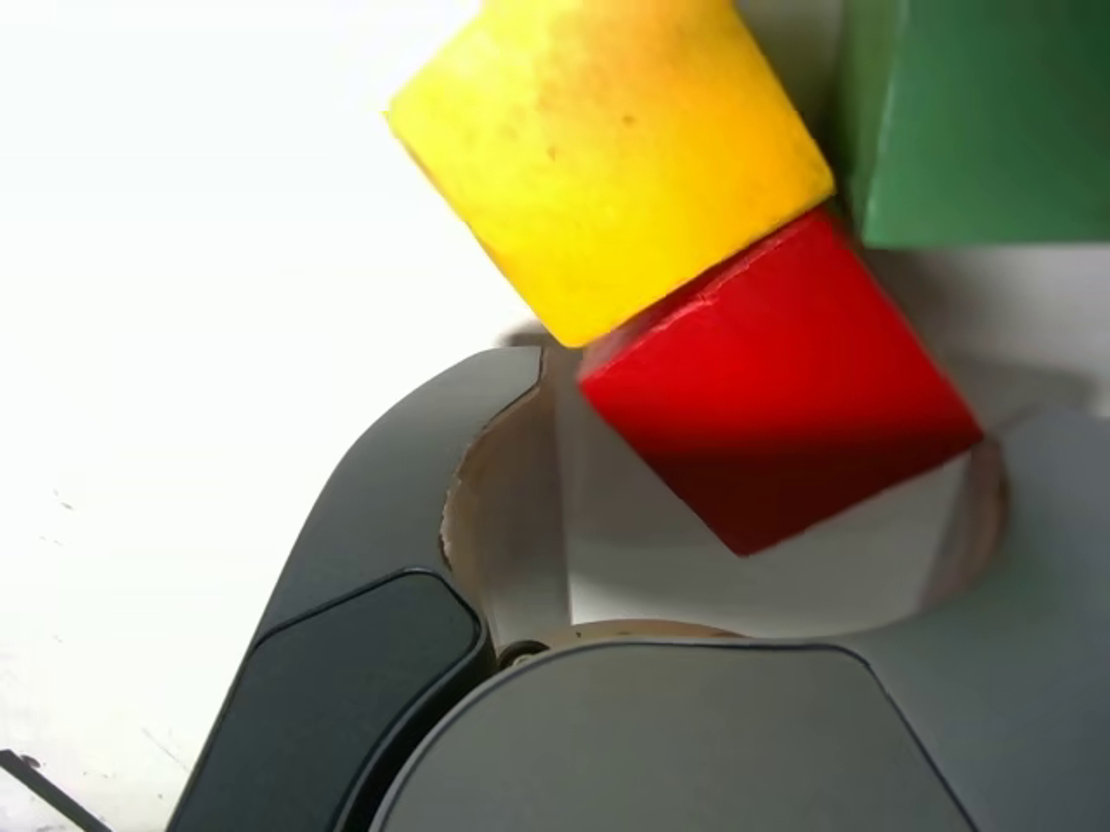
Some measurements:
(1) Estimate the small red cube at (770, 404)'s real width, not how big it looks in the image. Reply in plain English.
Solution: Somewhere near 4.1 centimeters.
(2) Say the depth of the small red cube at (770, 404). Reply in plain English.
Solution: 9.8 centimeters from the camera.
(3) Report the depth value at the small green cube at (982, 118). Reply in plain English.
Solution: That's 7.0 centimeters.
